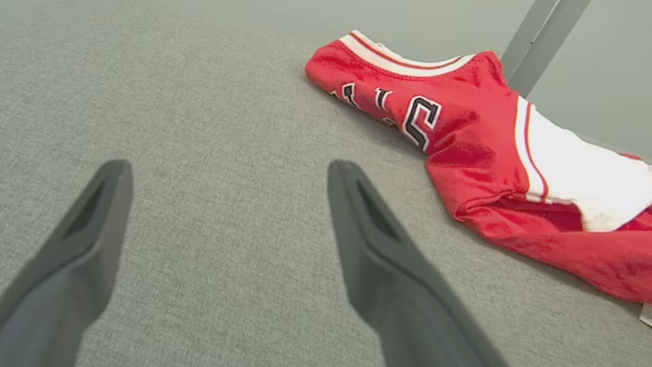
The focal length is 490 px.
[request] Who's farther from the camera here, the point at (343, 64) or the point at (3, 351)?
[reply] the point at (343, 64)
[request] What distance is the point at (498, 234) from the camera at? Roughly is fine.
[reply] 34 cm
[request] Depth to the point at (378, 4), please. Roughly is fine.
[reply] 83 cm
